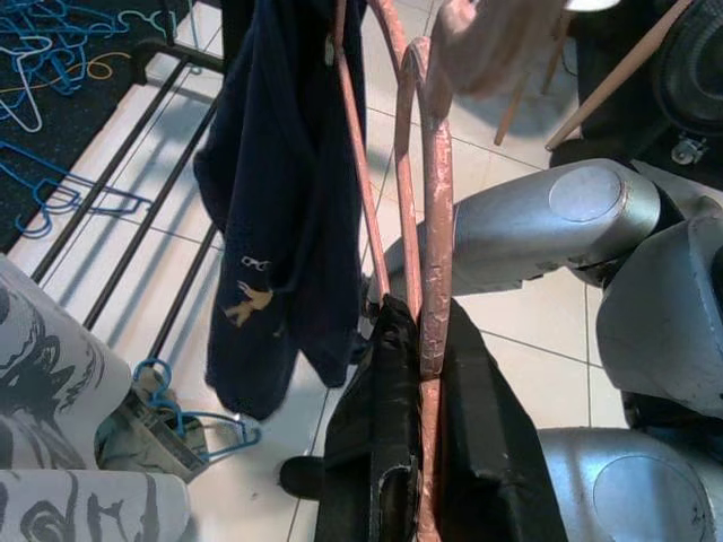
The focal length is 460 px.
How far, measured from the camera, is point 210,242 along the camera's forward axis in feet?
3.072

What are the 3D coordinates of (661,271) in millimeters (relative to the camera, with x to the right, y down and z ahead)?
(155, 1, 235)

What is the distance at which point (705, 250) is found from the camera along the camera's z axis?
22.1cm

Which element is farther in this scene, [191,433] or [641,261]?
[191,433]

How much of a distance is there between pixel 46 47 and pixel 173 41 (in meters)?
0.289

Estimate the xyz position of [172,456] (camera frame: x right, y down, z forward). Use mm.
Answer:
(-294, 285, 693)

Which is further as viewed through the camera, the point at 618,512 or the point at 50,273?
the point at 50,273

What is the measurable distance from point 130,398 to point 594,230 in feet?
2.155

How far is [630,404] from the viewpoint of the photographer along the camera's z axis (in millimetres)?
273

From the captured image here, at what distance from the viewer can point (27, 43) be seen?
1.004 meters

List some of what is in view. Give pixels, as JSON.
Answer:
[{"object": "pink wire", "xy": [433, 282]}]

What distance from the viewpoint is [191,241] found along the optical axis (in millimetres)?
931

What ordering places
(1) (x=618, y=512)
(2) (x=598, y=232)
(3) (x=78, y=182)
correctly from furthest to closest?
(3) (x=78, y=182) > (2) (x=598, y=232) > (1) (x=618, y=512)

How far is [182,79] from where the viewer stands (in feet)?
3.667

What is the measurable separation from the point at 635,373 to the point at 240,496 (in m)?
0.686

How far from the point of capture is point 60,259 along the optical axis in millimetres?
830

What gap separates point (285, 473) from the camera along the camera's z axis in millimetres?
764

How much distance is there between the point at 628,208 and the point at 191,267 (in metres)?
0.790
